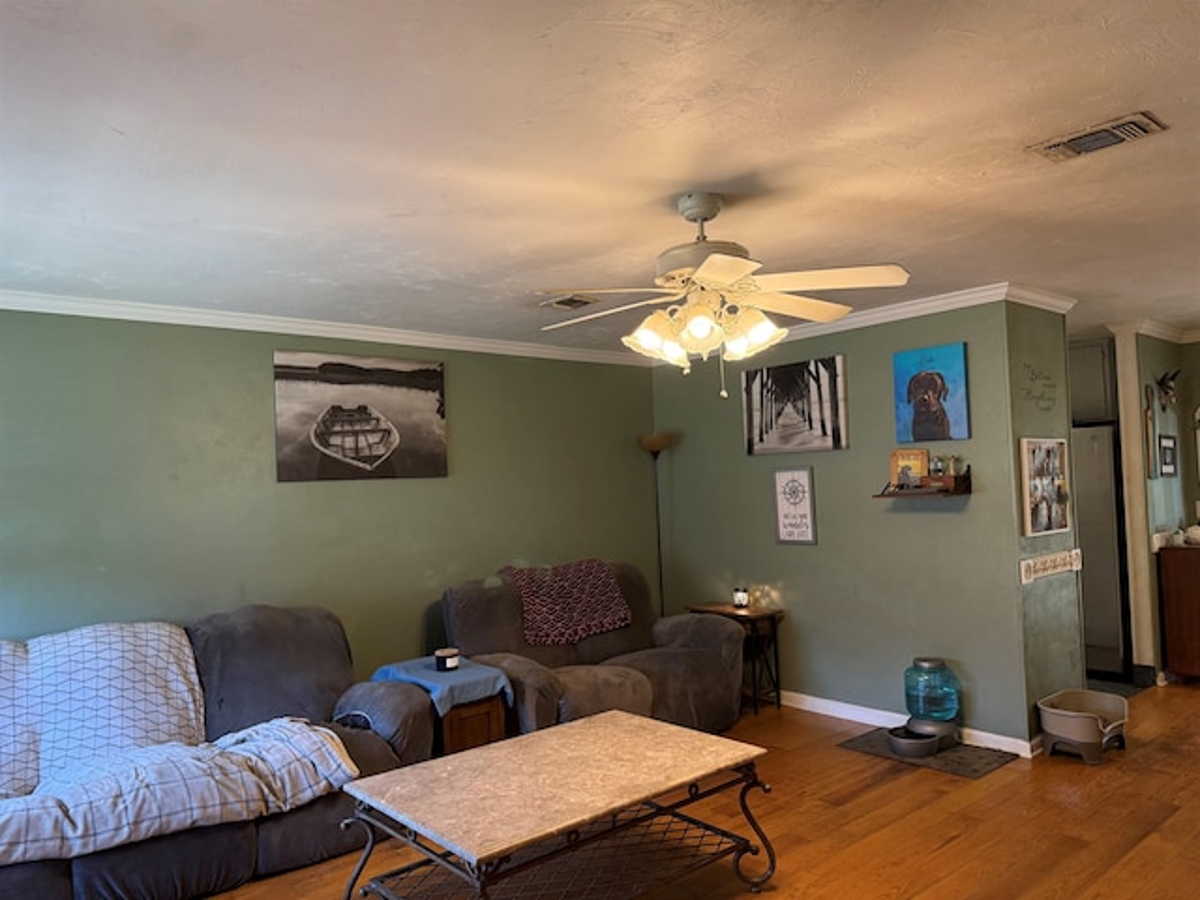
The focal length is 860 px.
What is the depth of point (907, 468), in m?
4.66
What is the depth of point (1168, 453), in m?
5.88
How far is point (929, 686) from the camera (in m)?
4.50
